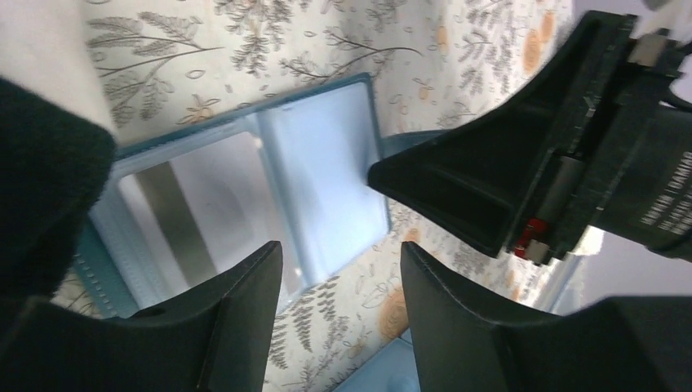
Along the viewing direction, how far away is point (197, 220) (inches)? 5.5 in, roughly.
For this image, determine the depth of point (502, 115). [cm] It's roughly 15.0 cm from the lens.
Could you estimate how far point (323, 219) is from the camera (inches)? I'd estimate 7.3 in.
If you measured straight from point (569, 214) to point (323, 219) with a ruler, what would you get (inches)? Somewhere around 4.4 in.
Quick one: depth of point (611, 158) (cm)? Approximately 12.7 cm.
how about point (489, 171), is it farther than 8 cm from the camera Yep
